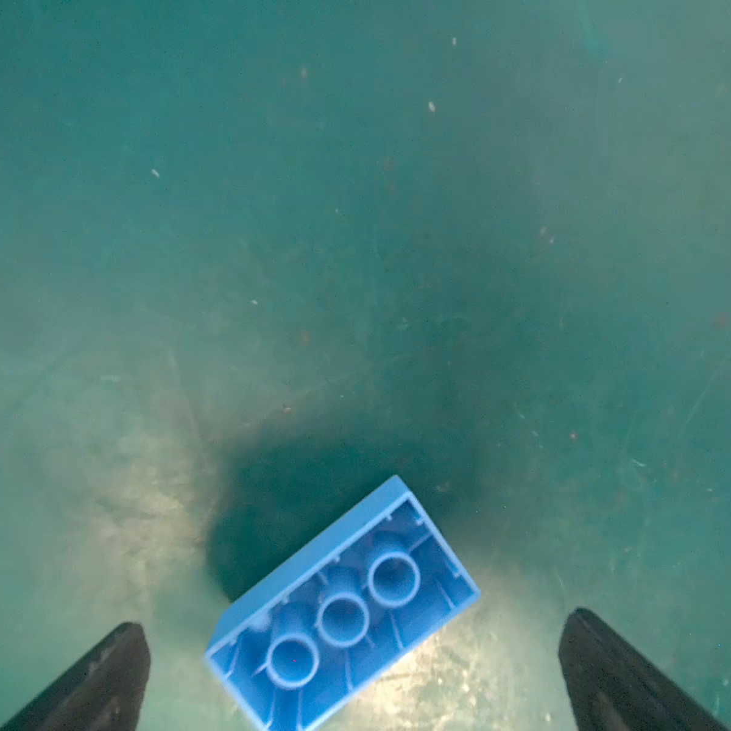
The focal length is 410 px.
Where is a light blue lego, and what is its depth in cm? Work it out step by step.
Pixel: (343, 614)
Endpoints: (233, 697), (440, 533)
Size in the image = √((440 − 233)² + (697 − 533)²) = 264 px
True size ≈ 6.4 cm
Distance = focal length × true size / size in the image = 410 × 6.4 / 264 = 9.9 cm
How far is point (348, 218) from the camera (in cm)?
11.9
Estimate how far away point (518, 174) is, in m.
0.121
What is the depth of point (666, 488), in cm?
12.9
